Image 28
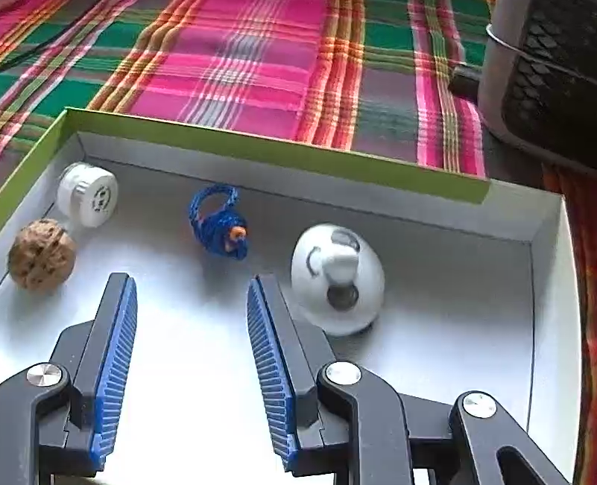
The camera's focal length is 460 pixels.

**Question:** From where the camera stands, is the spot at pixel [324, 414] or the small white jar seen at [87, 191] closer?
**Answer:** The spot at pixel [324, 414], I think.

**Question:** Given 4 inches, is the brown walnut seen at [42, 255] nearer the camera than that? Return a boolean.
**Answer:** false

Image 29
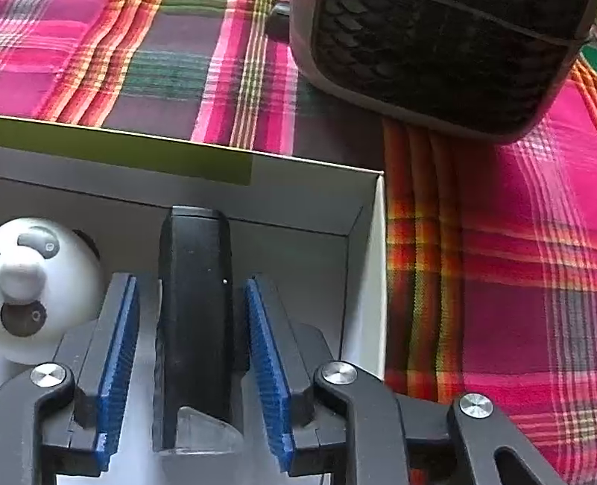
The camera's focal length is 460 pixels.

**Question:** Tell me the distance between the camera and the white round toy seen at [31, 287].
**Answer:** Maybe 4 inches.

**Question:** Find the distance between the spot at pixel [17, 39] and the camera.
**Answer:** The depth is 7 inches.

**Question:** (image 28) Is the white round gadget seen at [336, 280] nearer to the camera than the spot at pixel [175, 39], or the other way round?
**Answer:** I'd say the white round gadget seen at [336, 280].

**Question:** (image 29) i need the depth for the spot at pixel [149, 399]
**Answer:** I'd estimate 5 inches.

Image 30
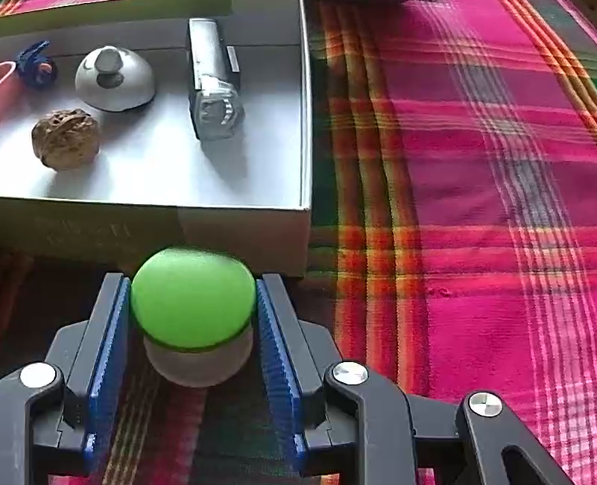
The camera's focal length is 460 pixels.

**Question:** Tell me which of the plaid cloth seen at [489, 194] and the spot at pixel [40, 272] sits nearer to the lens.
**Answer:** The spot at pixel [40, 272], I think.

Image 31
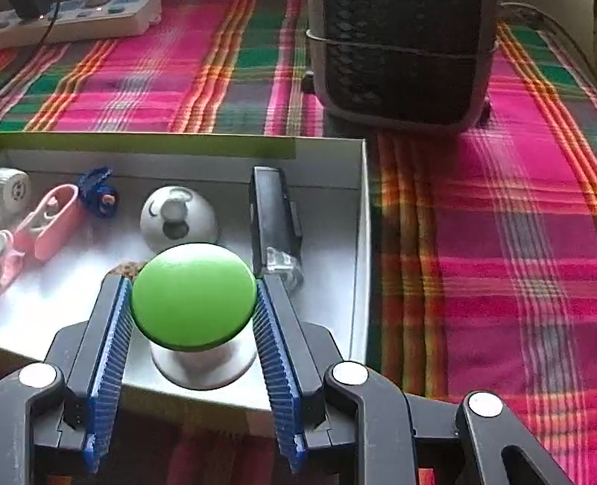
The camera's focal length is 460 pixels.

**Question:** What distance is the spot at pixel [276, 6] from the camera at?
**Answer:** Looks like 18 inches.

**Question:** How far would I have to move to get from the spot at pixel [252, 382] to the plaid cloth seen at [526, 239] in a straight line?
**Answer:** Best guess: 7 inches.

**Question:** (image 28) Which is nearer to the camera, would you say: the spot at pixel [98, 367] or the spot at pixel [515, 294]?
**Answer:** the spot at pixel [98, 367]

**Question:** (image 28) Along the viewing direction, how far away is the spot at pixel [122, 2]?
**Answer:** About 13 inches from the camera.

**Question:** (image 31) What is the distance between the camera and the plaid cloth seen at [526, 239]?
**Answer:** I'd say 9 inches.

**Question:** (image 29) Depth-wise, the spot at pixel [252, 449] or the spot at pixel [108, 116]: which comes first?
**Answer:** The spot at pixel [252, 449] sits closer.

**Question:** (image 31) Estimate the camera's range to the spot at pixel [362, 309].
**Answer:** The camera is 7 inches from the spot at pixel [362, 309].

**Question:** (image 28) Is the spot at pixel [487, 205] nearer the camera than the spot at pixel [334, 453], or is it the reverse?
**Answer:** Pretty sure it's the spot at pixel [334, 453].

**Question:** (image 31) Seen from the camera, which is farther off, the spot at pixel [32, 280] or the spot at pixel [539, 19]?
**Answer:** The spot at pixel [539, 19] is the farther one.

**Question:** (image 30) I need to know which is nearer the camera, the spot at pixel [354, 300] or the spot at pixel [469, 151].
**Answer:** I'd say the spot at pixel [354, 300].

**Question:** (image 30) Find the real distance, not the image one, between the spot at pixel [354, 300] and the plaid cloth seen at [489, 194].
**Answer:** It comes to 3 inches.

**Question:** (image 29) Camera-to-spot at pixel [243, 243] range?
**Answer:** 6 inches, roughly.

